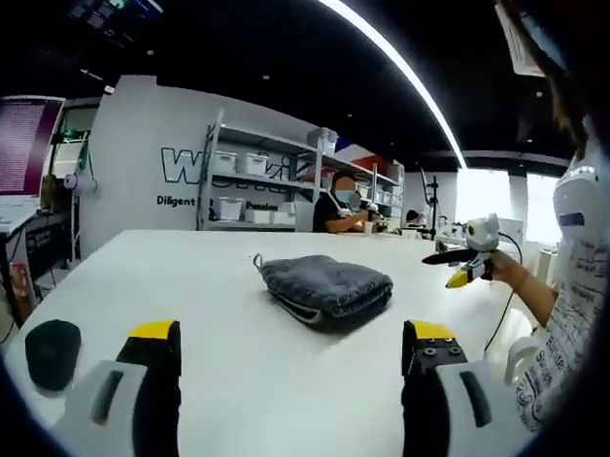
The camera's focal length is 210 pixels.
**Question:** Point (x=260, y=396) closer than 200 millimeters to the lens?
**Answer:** yes

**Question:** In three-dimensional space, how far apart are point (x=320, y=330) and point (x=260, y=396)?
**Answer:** distance from point (x=320, y=330) to point (x=260, y=396) is roughly 130 millimeters

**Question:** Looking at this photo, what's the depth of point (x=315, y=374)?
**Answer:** The camera sees point (x=315, y=374) at a depth of 156 millimeters.

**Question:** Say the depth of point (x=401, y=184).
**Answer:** Point (x=401, y=184) appears at a camera distance of 5217 millimeters.

